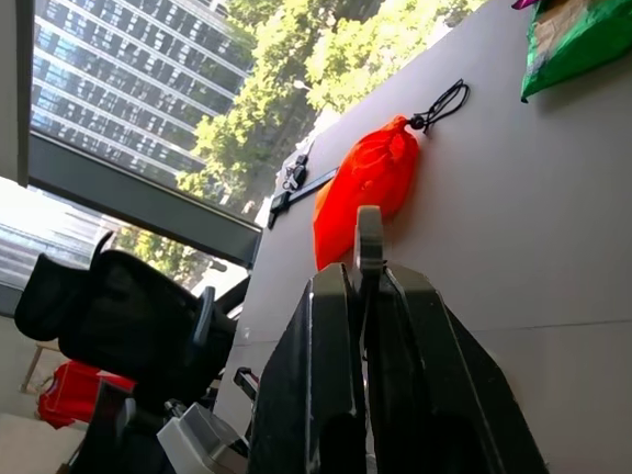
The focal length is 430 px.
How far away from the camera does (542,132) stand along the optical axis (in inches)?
14.22

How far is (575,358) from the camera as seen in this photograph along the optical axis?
10.60 inches

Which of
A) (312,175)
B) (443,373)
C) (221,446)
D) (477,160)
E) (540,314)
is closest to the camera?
(443,373)

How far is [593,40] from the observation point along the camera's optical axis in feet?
1.060

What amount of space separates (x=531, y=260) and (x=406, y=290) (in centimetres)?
28.3

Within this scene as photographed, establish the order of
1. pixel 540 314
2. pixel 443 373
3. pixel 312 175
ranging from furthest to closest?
1. pixel 312 175
2. pixel 540 314
3. pixel 443 373

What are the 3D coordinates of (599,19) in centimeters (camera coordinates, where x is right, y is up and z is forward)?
(20.5, 15.7, 31.5)

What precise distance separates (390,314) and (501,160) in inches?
14.02

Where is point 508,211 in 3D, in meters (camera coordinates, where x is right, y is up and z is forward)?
(0.159, 0.020, 0.358)

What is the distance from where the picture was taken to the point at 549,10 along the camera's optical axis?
0.367 m

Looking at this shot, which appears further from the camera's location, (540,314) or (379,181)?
(379,181)

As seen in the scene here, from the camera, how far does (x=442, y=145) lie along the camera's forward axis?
0.470 meters

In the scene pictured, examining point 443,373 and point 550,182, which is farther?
point 550,182

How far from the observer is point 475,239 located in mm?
375

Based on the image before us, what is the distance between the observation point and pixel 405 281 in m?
0.082

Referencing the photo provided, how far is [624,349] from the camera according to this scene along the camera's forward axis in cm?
24.9

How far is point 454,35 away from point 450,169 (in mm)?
213

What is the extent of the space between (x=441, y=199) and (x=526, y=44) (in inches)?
6.69

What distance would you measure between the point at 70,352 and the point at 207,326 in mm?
409

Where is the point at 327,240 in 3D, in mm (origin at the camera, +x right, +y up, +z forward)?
(16, -7, 547)

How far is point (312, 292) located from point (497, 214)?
0.326 metres

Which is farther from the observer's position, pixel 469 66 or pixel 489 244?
pixel 469 66

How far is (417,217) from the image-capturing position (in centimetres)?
45.4
